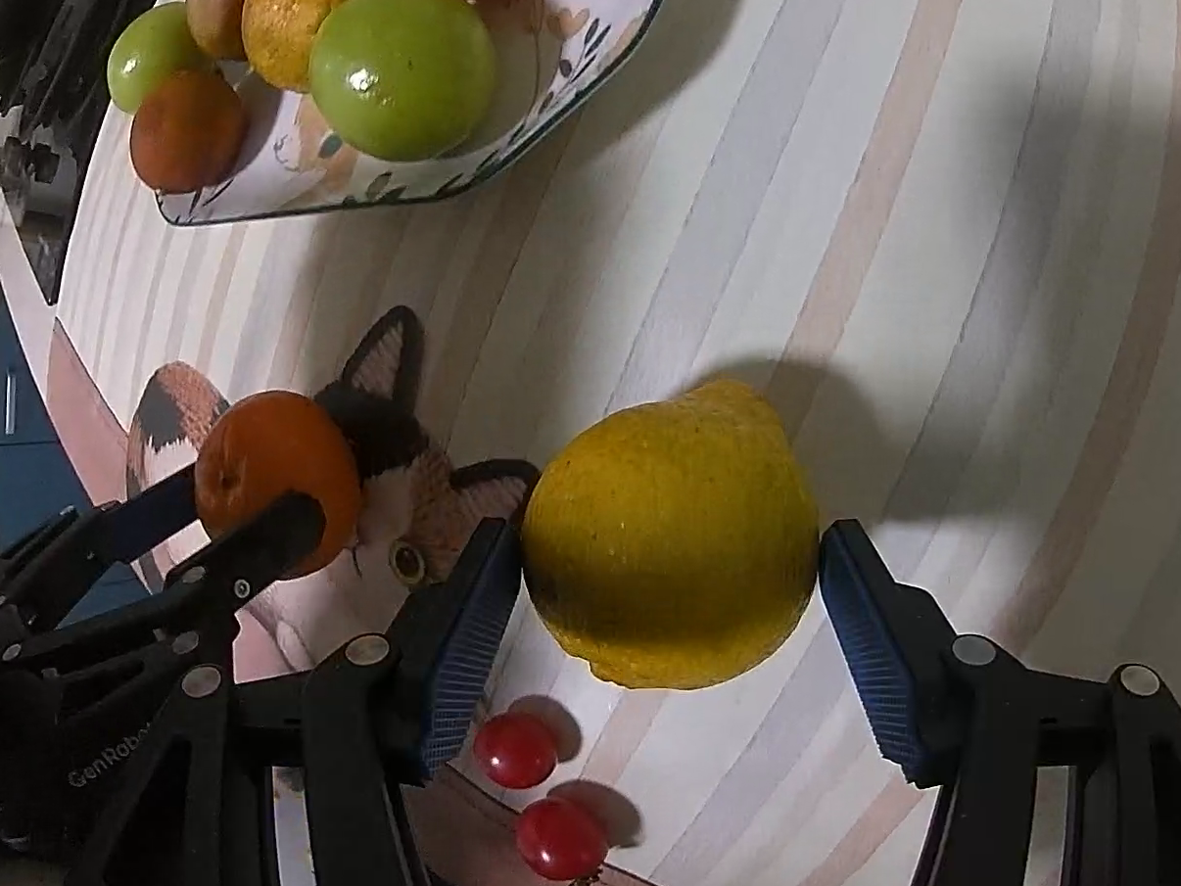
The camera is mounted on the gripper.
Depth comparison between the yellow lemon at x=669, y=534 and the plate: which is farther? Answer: the plate
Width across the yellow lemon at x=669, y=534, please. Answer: 5.5 centimeters
